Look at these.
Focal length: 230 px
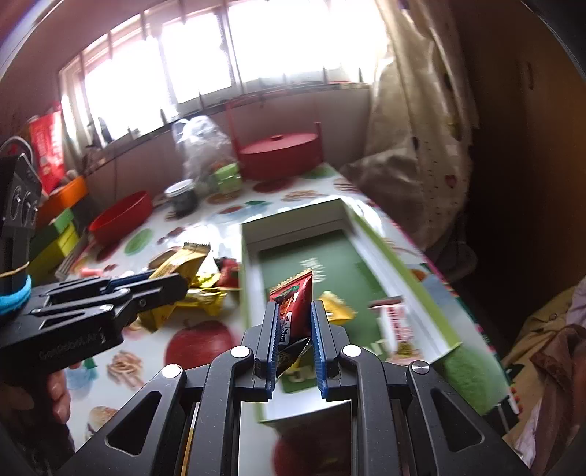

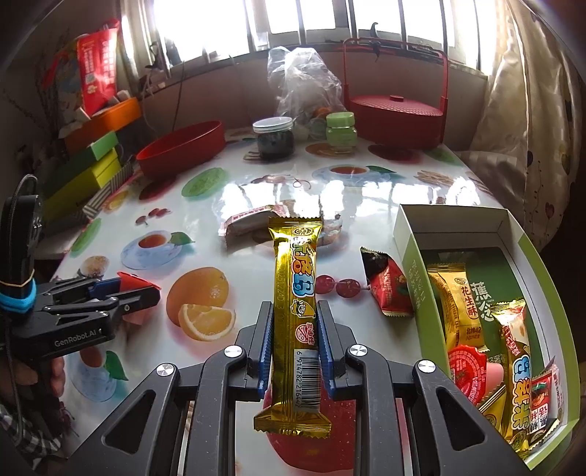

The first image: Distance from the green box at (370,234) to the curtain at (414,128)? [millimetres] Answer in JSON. {"value_mm": 483}
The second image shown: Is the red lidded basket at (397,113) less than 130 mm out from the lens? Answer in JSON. {"value": false}
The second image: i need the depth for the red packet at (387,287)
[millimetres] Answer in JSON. {"value_mm": 145}
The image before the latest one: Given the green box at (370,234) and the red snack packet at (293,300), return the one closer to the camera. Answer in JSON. {"value": "red snack packet"}
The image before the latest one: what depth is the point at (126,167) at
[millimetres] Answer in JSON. {"value_mm": 604}
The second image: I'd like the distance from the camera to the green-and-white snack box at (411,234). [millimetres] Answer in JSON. {"value_mm": 156}
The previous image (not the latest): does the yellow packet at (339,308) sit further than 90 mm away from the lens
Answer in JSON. {"value": true}
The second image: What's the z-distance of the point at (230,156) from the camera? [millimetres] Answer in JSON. {"value_mm": 407}
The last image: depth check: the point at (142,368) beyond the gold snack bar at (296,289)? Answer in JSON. {"value": true}
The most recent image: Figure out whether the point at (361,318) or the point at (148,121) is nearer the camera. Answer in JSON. {"value": "point at (361,318)"}
